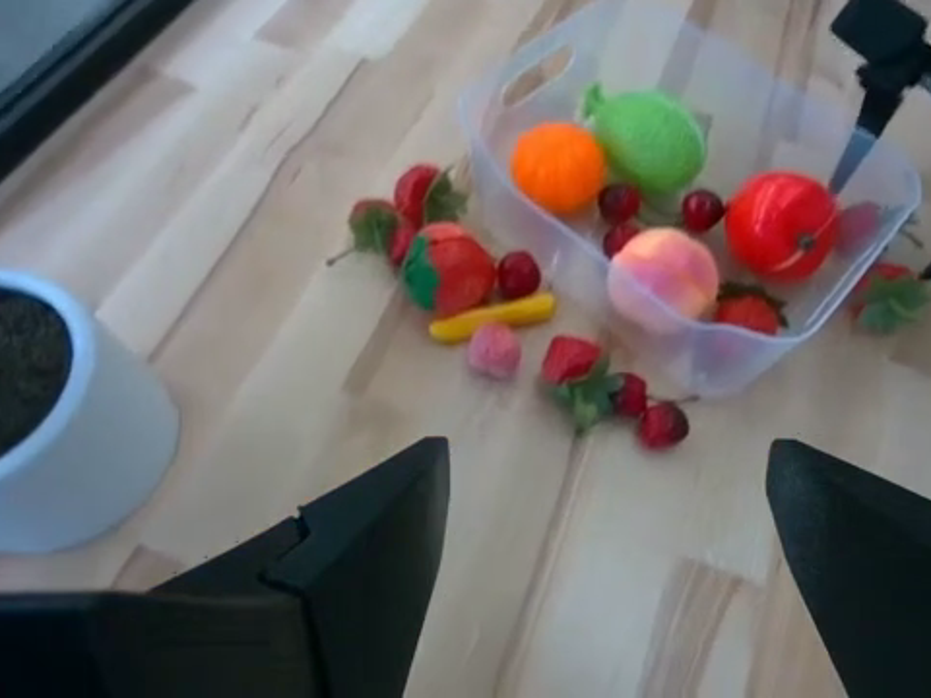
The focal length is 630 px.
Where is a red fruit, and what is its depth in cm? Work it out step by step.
Position in the image: (662, 429)
Edges: (639, 425), (687, 425)
Size in pixels = 687 - 639 = 48 px
Physical size ≈ 2.3 cm
Depth = focal length · physical size / size in pixels = 630 · 2.3 / 48 = 30.2 cm
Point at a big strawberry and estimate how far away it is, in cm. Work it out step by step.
Position in the image: (447, 264)
Edges: (413, 239), (478, 304)
Size in pixels = √((478 - 413)² + (304 - 239)²) = 92 px
Physical size ≈ 4.4 cm
Depth = focal length · physical size / size in pixels = 630 · 4.4 / 92 = 30.1 cm
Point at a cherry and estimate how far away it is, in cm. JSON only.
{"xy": [619, 194], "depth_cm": 34.9}
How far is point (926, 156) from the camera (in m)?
0.421
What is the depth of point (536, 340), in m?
0.328
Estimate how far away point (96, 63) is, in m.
0.377
